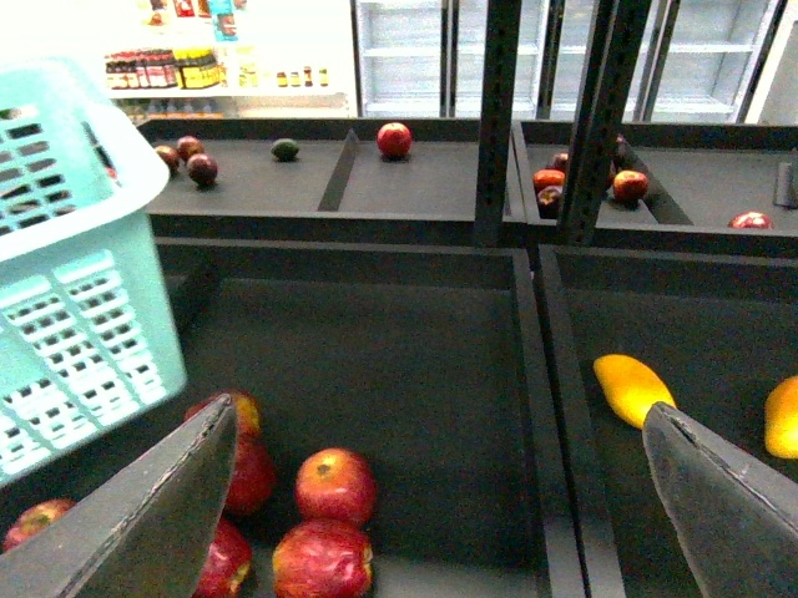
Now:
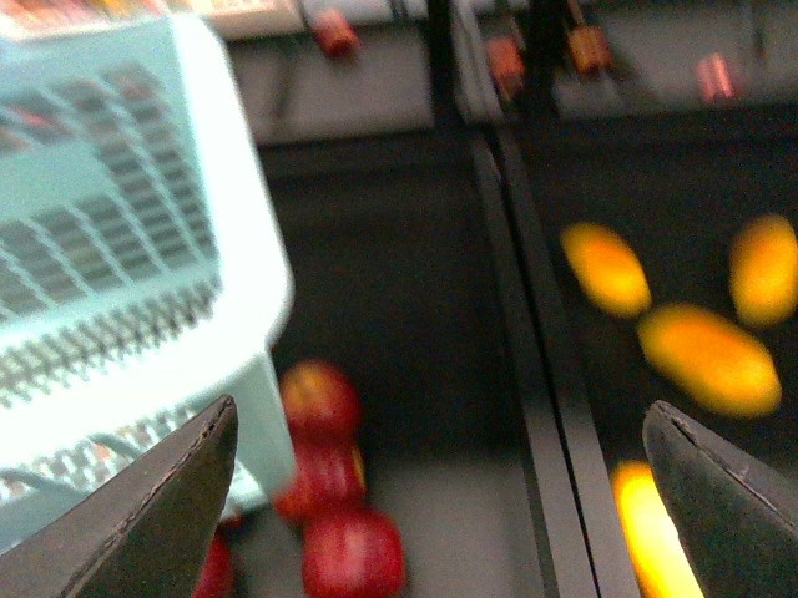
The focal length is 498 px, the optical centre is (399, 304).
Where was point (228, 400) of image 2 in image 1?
on the gripper
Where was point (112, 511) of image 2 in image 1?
on the gripper
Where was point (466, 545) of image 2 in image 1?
out of view
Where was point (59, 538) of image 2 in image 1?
on the gripper
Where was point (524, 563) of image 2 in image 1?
out of view
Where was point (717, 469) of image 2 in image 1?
on the gripper
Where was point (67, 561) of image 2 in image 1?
on the gripper
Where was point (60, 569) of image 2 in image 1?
on the gripper
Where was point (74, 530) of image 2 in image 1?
on the gripper
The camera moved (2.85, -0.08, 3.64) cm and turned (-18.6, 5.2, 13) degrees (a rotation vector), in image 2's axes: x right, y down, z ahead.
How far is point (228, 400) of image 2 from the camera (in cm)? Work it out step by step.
Same point in image 1: it moves with the camera, so can't triangulate
Depth ≈ 9.6 cm
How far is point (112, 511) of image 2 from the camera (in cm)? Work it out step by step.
Same point in image 1: it moves with the camera, so can't triangulate
Depth ≈ 6.7 cm
